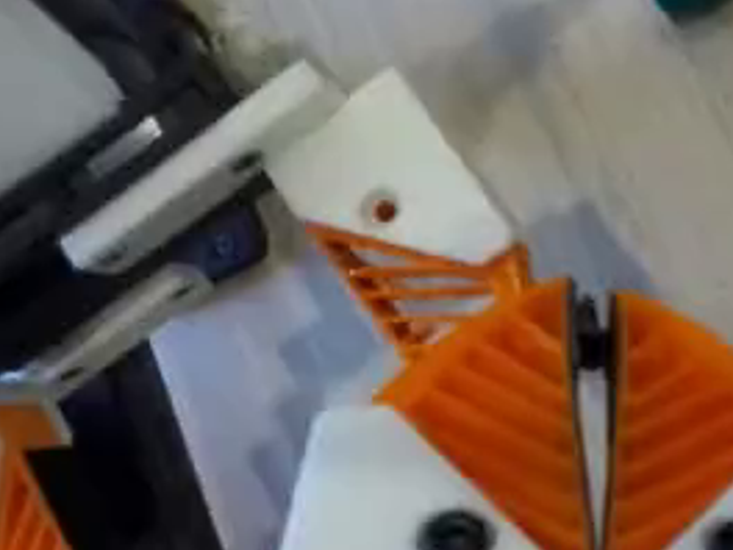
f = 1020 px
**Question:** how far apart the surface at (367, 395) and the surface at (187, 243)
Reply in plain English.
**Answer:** Approximately 17.5 centimetres.

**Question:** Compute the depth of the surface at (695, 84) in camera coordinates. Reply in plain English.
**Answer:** It's 38.3 centimetres away.

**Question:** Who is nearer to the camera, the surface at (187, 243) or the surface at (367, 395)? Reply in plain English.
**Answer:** The surface at (187, 243) is closer.

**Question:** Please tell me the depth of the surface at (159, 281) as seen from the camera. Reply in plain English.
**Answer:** 29.4 centimetres, roughly.

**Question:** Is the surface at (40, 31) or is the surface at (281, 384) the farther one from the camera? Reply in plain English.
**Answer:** The farther one is the surface at (281, 384).

